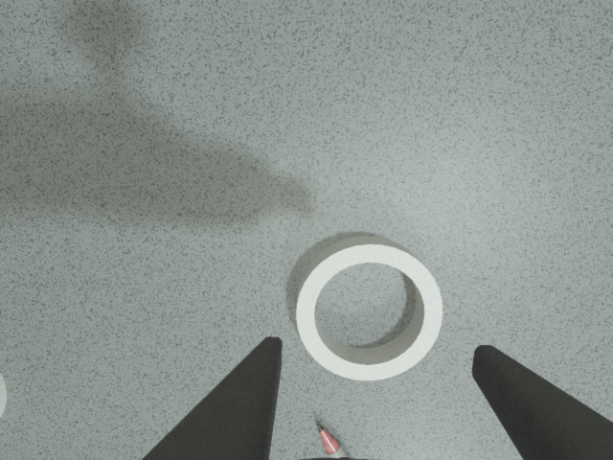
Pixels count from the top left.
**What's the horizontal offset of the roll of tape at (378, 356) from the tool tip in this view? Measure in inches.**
1.0 inches right

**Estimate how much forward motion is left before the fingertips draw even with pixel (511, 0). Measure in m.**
0.169 meters

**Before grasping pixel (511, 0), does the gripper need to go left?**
no

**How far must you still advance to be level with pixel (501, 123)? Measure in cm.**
16.8 centimeters

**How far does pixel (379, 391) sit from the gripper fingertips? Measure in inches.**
8.2 inches

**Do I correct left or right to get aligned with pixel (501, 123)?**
right

